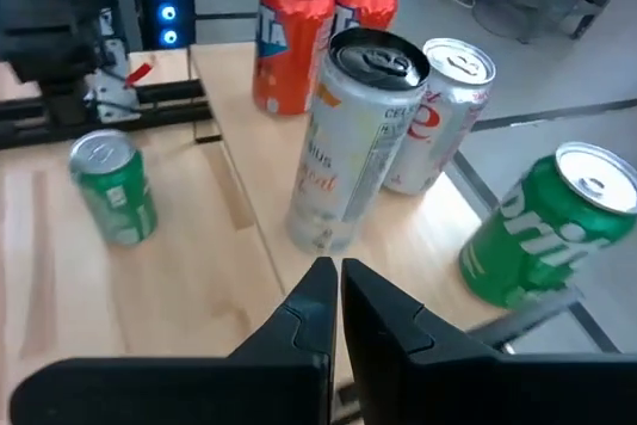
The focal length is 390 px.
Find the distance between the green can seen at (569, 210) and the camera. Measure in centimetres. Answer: 21.6 centimetres
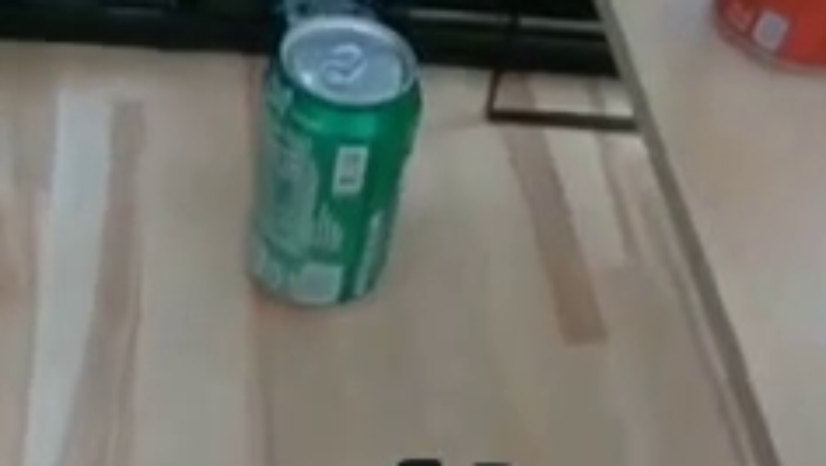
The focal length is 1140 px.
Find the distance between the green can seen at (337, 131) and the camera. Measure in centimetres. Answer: 44.1 centimetres
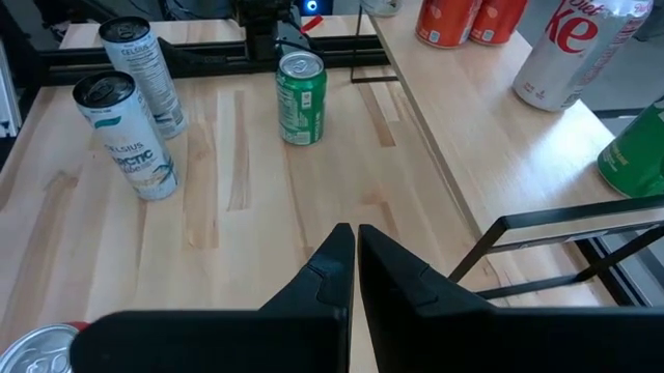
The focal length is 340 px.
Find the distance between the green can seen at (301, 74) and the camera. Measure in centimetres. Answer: 40.8 centimetres
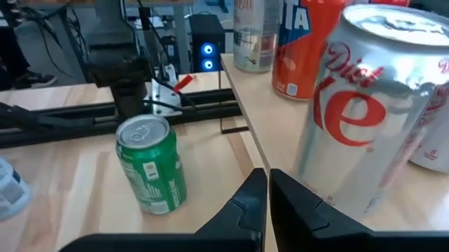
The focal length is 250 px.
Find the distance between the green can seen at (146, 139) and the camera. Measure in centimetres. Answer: 26.2 centimetres
